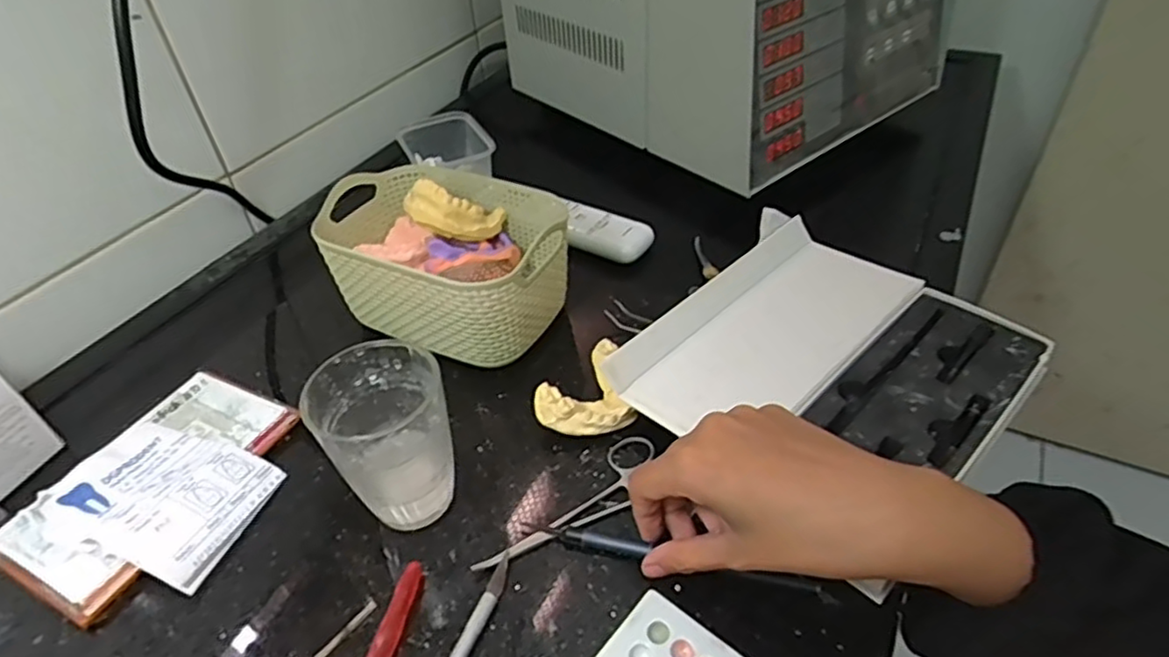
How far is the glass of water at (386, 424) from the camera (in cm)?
36.6
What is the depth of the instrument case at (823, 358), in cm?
42.6
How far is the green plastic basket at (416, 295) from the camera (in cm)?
48.7
